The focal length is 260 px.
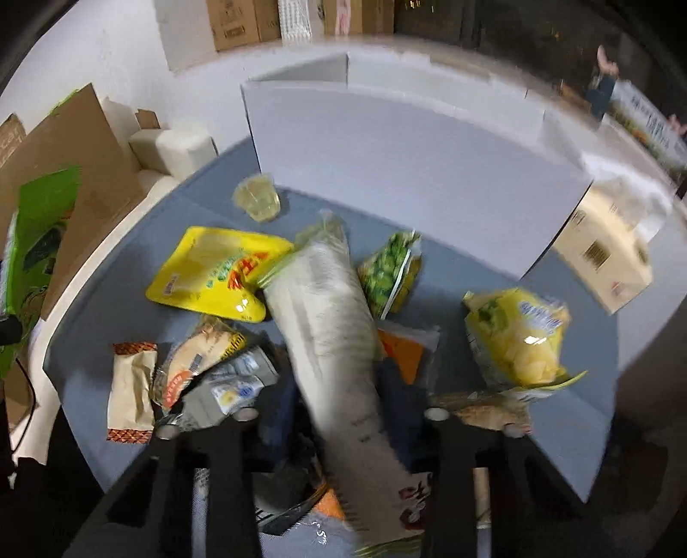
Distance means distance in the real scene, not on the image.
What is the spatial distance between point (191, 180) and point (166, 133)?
2.354 feet

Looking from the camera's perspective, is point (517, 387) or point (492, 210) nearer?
point (517, 387)

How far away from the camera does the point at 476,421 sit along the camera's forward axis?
5.06 inches

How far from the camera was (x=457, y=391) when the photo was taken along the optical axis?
0.510 ft

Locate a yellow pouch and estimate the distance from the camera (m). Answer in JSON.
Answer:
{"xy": [215, 271], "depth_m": 0.182}

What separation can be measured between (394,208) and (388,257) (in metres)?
0.07

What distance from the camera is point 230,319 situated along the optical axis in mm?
185

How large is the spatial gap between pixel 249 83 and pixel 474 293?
26.3cm

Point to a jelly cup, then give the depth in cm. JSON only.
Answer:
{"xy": [258, 200], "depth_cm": 22.3}

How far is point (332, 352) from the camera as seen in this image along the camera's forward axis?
0.357 ft

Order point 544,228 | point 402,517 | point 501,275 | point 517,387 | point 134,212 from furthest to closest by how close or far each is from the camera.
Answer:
1. point 134,212
2. point 501,275
3. point 544,228
4. point 517,387
5. point 402,517

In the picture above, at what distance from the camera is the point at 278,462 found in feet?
0.21

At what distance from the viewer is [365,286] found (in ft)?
0.53

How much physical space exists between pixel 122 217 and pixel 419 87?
2.920 ft

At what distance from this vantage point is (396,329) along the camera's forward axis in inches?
6.67

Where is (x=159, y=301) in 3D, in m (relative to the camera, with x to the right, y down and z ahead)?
(-0.153, 0.004, 0.187)

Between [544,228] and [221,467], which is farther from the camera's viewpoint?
[544,228]

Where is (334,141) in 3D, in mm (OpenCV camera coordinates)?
(-3, -123, 184)

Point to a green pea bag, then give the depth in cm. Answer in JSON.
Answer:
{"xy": [387, 271], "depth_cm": 16.2}

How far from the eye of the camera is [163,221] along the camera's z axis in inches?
9.77

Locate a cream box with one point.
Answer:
(610,253)

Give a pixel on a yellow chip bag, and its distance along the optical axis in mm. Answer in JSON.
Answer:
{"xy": [520, 335], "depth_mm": 113}
